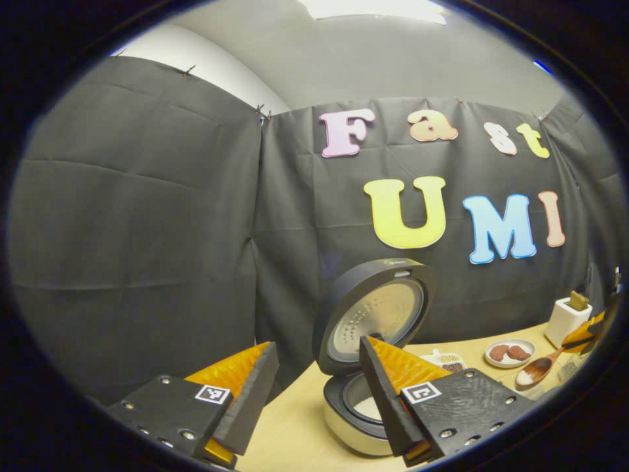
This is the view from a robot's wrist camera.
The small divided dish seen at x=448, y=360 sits 16.5 inches from the camera.
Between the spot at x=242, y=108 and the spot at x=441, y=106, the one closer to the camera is the spot at x=441, y=106.
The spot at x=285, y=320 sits 34.1 inches from the camera.
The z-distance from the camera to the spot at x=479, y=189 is 26.8 inches.
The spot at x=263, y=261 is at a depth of 37.1 inches.
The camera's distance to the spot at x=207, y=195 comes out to 31.9 inches.
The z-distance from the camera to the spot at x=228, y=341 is 29.1 inches.
